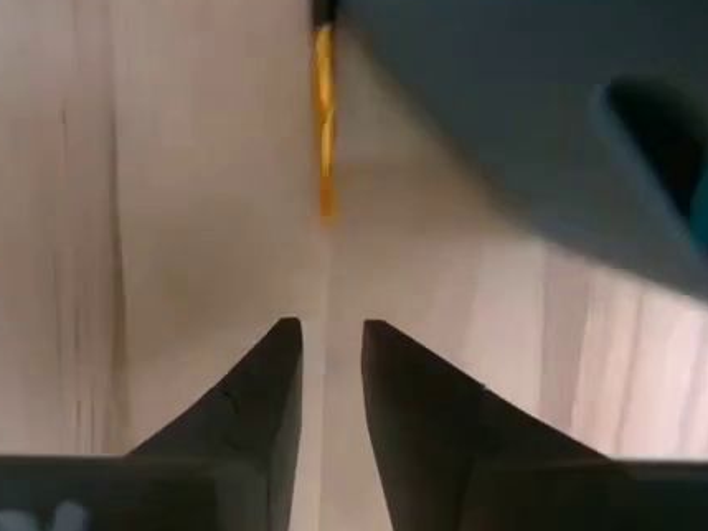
How far does the orange ferrule at x=324, y=127 lie from the point of view of this shot, in centimeters? No need to be exact. Number only.
12
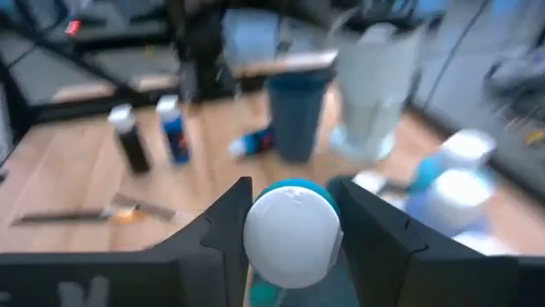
How far does the white cap at x=290, y=229 lie from the point of view of this shot, in centimeters? No need to be exact. Number only.
8
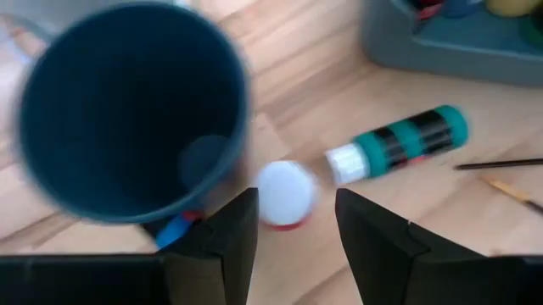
How far does the dark blue cup at x=136, y=110 lie from the point of view of this shot, in centimeters? No need to be exact. Number only.
15
